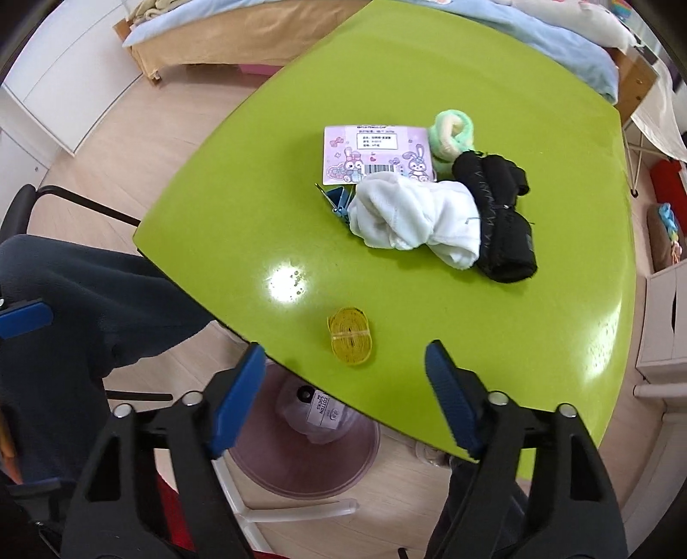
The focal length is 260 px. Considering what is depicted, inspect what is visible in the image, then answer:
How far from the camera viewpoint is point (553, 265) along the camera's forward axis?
14.6 cm

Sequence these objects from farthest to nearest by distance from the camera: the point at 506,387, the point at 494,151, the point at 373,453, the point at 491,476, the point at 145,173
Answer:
the point at 145,173 > the point at 373,453 > the point at 494,151 > the point at 506,387 > the point at 491,476

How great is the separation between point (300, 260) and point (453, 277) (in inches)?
3.62

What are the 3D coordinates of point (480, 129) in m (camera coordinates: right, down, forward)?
(0.117, -0.128, 0.177)

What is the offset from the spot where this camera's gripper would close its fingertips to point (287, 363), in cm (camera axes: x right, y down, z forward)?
(-3.3, 1.1, 1.2)

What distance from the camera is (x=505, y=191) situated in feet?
0.406

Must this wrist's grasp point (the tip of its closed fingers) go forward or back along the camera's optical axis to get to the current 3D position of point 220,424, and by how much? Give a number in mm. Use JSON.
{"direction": "back", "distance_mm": 64}

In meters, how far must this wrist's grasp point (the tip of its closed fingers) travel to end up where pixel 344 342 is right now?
0.005

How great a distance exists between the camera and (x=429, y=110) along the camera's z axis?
0.185 metres

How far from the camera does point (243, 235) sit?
164 mm

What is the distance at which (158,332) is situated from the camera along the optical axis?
0.229 metres

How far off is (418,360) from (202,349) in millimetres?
552

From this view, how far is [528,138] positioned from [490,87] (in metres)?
0.080

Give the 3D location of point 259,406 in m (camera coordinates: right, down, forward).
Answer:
(-0.144, 0.218, 0.400)

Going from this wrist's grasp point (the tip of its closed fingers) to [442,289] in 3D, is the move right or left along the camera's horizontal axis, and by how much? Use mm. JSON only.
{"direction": "right", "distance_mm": 57}

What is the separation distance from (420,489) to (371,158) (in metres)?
0.618

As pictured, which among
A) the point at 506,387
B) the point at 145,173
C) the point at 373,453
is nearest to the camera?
the point at 506,387

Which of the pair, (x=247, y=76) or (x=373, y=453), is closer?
(x=373, y=453)

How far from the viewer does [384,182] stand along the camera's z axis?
0.375 ft

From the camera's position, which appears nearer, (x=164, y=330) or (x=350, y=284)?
(x=350, y=284)

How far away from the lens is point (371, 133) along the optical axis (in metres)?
0.141

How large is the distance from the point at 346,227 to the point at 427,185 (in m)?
0.057

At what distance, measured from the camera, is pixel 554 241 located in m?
0.150

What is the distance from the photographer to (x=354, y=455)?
1.087 feet

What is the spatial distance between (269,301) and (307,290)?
24mm

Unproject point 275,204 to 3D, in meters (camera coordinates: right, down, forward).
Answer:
(-0.046, -0.050, 0.168)

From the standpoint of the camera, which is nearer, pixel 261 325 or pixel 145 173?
pixel 261 325
